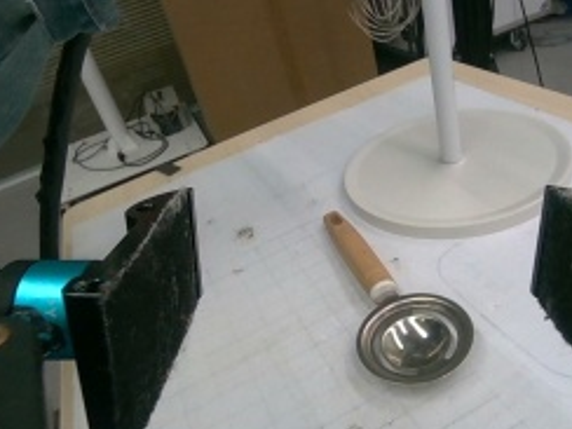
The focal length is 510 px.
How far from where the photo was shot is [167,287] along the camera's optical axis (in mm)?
90

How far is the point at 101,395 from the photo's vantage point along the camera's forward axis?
72 mm

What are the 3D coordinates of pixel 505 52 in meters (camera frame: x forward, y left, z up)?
(2.378, -1.059, 0.782)

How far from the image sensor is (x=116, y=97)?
2.652 meters

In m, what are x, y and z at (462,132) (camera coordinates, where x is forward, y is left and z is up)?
(0.510, -0.182, 0.084)

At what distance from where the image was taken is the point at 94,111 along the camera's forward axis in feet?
8.904

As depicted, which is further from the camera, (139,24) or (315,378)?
(139,24)

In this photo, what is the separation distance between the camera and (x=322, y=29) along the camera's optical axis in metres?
1.998

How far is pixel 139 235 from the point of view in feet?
0.279

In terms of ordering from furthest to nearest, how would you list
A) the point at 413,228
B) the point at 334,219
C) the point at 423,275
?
the point at 334,219, the point at 413,228, the point at 423,275

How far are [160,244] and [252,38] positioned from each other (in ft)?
6.467

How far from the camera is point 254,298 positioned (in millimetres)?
410

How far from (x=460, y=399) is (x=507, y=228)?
0.159 metres

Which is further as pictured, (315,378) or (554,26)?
(554,26)

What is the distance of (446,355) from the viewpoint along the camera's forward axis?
30.1cm

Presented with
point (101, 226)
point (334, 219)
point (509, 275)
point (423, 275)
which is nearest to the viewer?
point (509, 275)

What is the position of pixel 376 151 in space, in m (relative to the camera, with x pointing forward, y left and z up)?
(0.528, -0.095, 0.066)

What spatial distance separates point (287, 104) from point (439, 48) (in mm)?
1728

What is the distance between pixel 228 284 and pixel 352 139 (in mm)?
249

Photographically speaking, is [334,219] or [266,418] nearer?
[266,418]

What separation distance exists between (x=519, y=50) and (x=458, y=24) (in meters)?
1.119

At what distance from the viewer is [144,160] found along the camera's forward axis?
2.233 metres

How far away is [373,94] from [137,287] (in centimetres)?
68.5
